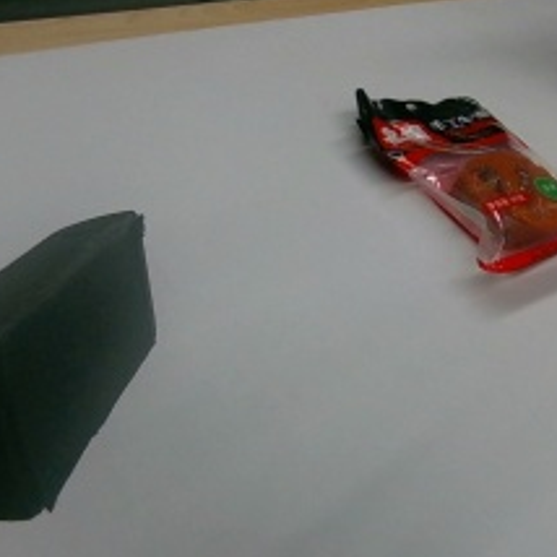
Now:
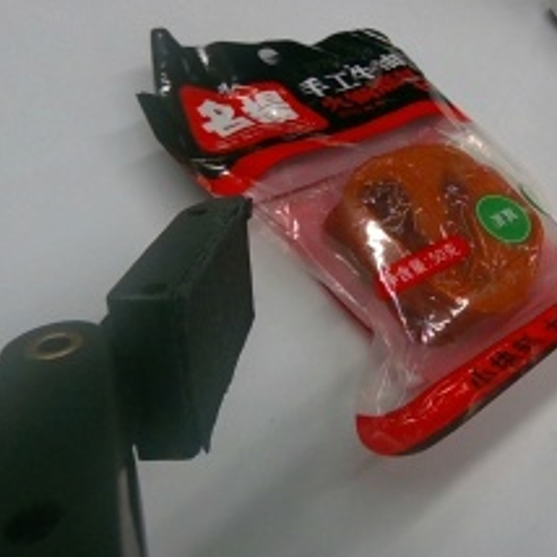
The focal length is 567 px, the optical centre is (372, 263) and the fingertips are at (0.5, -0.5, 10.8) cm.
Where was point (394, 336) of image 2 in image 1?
[493, 231]
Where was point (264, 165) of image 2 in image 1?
[418, 157]
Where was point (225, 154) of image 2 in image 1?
[398, 150]
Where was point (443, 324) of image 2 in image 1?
[517, 229]
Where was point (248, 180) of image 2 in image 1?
[412, 164]
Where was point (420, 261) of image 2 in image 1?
[505, 200]
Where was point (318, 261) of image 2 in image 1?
[451, 199]
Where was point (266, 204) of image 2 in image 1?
[422, 175]
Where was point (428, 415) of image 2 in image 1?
[511, 264]
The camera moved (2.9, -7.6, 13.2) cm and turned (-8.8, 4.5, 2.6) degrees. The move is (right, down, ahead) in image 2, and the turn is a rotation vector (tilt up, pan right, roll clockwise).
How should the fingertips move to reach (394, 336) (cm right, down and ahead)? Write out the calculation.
Match in image 1: (493, 231)
Lens distortion: small
Without the rotation = (493, 231) rotated by (8.8, -4.5, -2.6) degrees = (446, 139)
Disparity in y = 139 - 336 = -197 px
Pixels from centre = 139 - 263 = -124 px
Depth = (focal length * move down - pixels from centre * move ahead) / disparity = (567 * (-7.6) - (-124) * 13.2) / (-197) = (-4309.2 - (-1636.8)) / (-197) = -2672.4 / (-197) = 13.6 cm
Right of the camera = (x - centre x) * depth / focal length = (394 - 372) * 13.6 / 567 = 0.5 cm
Down from the camera = (y - centre y) * depth / focal length = (336 - 263) * 13.6 / 567 = 1.8 cm
Offset = (right, down, depth) - fingertips = (0.5, 1.8, 13.6) - (0.5, -0.5, 10.8) = (0.0, 2.3, 2.8) cm
Between the fingers? no
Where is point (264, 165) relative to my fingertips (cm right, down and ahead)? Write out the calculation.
Match in image 1: (418, 157)
Lens distortion: small
Without the rotation = (418, 157) rotated by (8.8, -4.5, -2.6) degrees = (367, 63)
Disparity in x = 367 - 264 = 103 px
Pixels from centre = 367 - 372 = -5 px
Depth = (focal length * move right - pixels from centre * move ahead) / disparity = (567 * 2.9 - (-5) * 13.2) / 103 = (1644.3 - (-66)) / 103 = 1710.3 / 103 = 16.6 cm
Right of the camera = (x - centre x) * depth / focal length = (264 - 372) * 16.6 / 567 = -3.2 cm
Down from the camera = (y - centre y) * depth / focal length = (165 - 263) * 16.6 / 567 = -2.9 cm
Offset = (right, down, depth) - fingertips = (-3.2, -2.9, 16.6) - (0.5, -0.5, 10.8) = (-3.7, -2.4, 5.8) cm
Between the fingers? no
